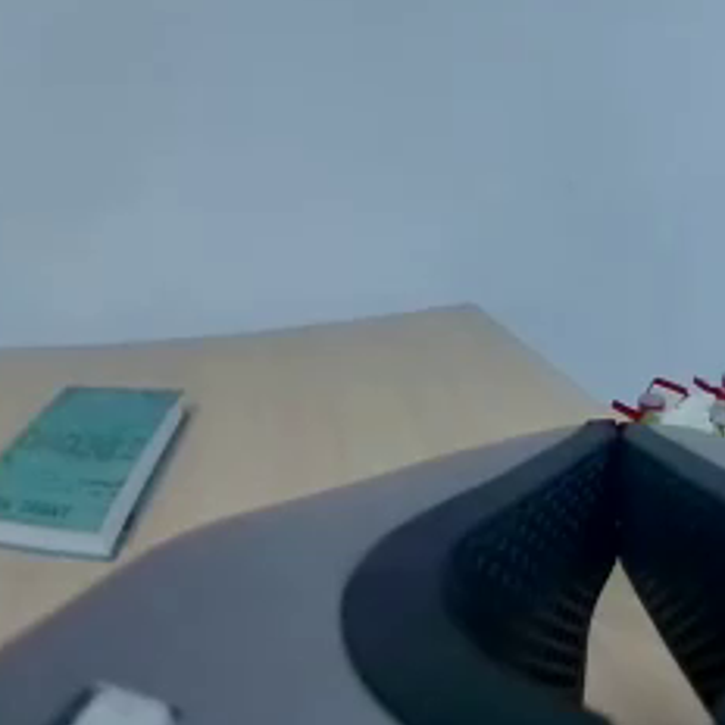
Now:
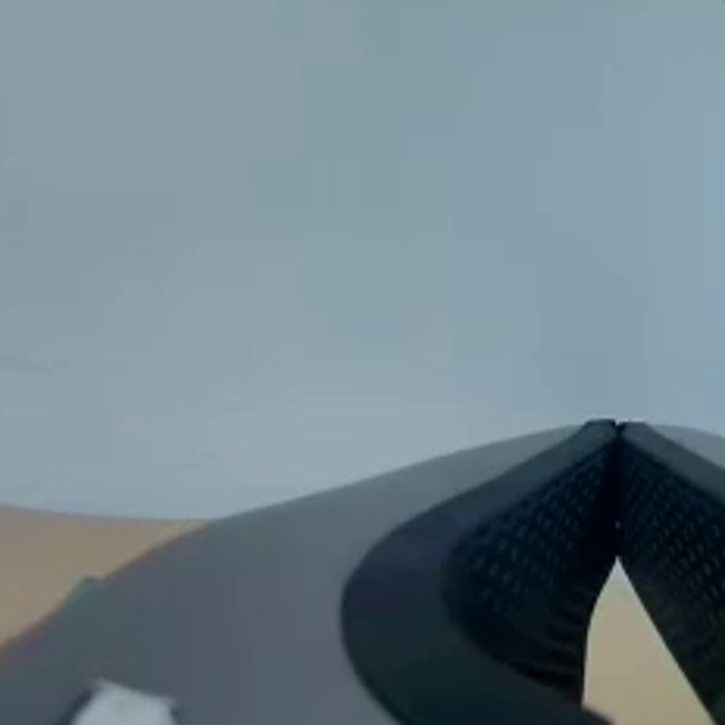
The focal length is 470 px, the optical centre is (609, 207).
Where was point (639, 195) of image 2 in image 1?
[620, 29]
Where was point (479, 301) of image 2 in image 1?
[455, 123]
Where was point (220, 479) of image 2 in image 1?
[204, 300]
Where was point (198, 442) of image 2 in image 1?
[182, 264]
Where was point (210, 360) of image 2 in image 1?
[191, 182]
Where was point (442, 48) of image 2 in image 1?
out of view
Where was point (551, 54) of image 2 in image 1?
out of view
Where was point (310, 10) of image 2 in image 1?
out of view
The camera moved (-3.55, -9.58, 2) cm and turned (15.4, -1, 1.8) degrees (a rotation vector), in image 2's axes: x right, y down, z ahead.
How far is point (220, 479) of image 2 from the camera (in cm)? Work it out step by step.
Match in image 1: (204, 300)
Lens distortion: too large to triangulate
Depth ≈ 57.4 cm
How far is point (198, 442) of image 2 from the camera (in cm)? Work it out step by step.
Match in image 1: (182, 264)
Lens distortion: too large to triangulate
Depth ≈ 56.6 cm
